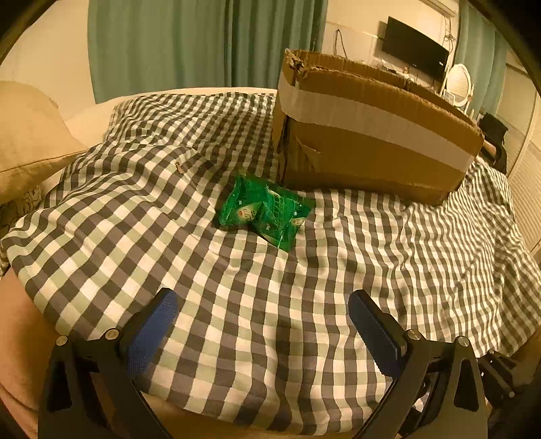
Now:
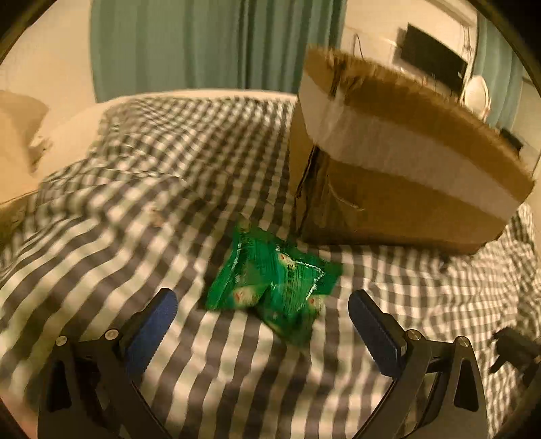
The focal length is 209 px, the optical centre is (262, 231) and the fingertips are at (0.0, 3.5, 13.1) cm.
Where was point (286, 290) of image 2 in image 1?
[274, 209]
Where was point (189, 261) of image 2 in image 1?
[204, 197]
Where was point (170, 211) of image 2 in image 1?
[187, 168]
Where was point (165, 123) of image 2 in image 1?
[171, 113]
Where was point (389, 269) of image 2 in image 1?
[354, 207]
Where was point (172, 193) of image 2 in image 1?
[188, 156]
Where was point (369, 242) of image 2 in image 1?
[336, 187]
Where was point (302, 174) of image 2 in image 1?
[280, 135]
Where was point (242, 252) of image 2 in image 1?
[242, 187]
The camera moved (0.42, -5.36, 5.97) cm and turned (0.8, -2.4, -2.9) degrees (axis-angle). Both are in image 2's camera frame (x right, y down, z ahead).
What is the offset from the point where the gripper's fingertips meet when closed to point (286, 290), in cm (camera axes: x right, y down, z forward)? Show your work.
In image 1: (274, 209)
Lens distortion: small
Corrected for the turn = (274, 209) rotated by (-0.8, 2.4, 2.9) degrees = (284, 213)
Shift in y = 213 − 290 = -77 px
Pixels from centre = 213 − 231 = -18 px
Depth = (focal length × move down − pixels from centre × move ahead) / shift = (209 × (-5.36) − (-18) × 5.97) / (-77) = (-1120.24 − (-107.46)) / (-77) = -1012.78 / (-77) = 13.2 cm
Right of the camera ≈ 1.6 cm
Down from the camera ≈ 3.9 cm
From the fingertips = (right, down, depth) − fingertips = (1.6, 3.9, 13.2) − (0.0, 3.5, 13.1) = (1.6, 0.4, 0.1) cm
Between the fingers? yes
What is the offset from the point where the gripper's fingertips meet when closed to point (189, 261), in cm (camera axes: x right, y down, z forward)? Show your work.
In image 1: (204, 197)
Lens distortion: small
Corrected for the turn = (204, 197) rotated by (-0.8, 2.4, 2.9) degrees = (215, 198)
Shift in y = 198 − 261 = -63 px
Pixels from centre = 198 − 231 = -33 px
Depth = (focal length × move down − pixels from centre × move ahead) / shift = (209 × (-5.36) − (-33) × 5.97) / (-63) = (-1120.24 − (-197.01)) / (-63) = -923.23 / (-63) = 14.7 cm
Right of the camera ≈ -5.4 cm
Down from the camera ≈ 2.3 cm
From the fingertips = (right, down, depth) − fingertips = (-5.4, 2.3, 14.7) − (0.0, 3.5, 13.1) = (-5.4, -1.2, 1.6) cm
Between the fingers? no
